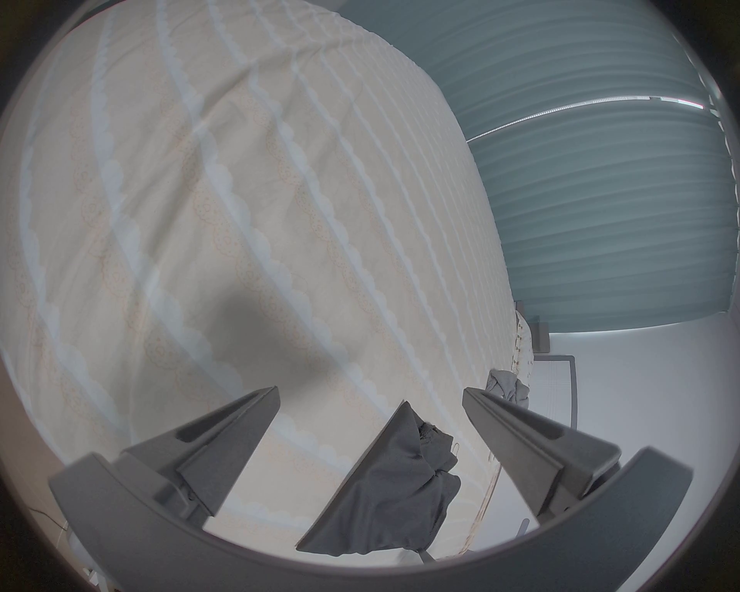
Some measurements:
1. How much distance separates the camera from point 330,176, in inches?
7.2 in.
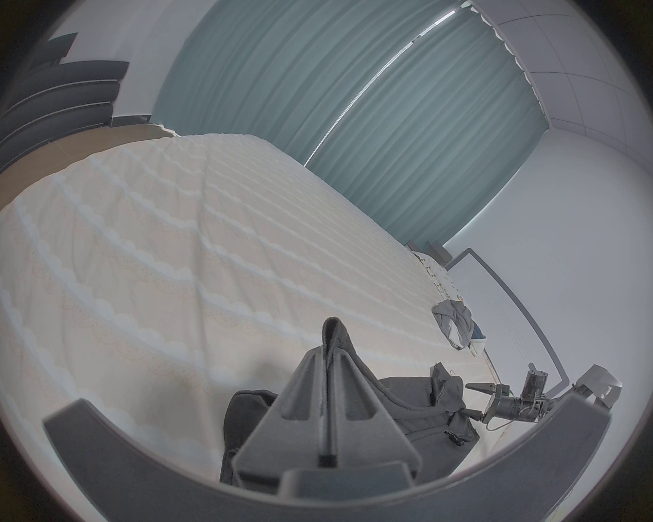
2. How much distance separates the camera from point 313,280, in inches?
12.7 in.
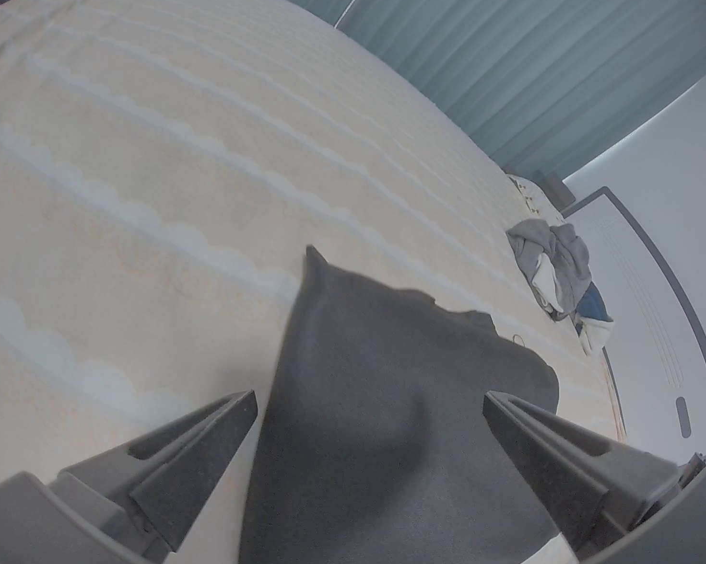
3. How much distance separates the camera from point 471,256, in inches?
11.9 in.
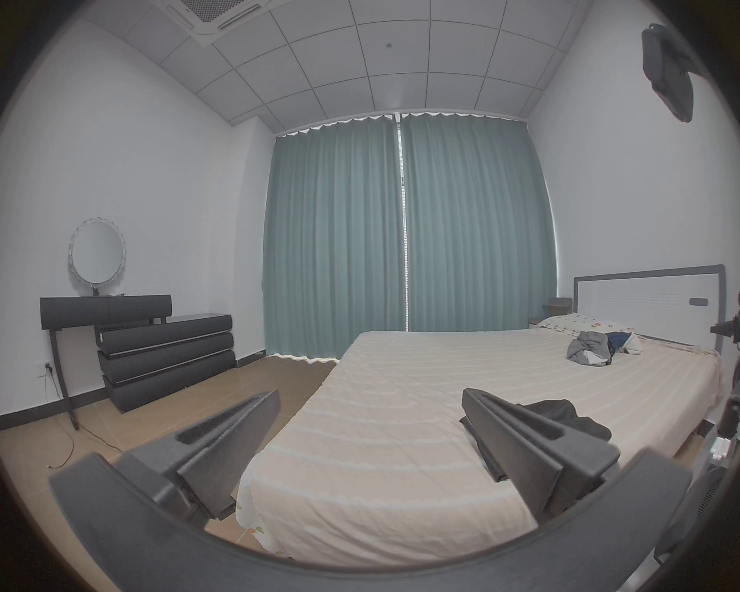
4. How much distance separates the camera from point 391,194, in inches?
76.2 in.
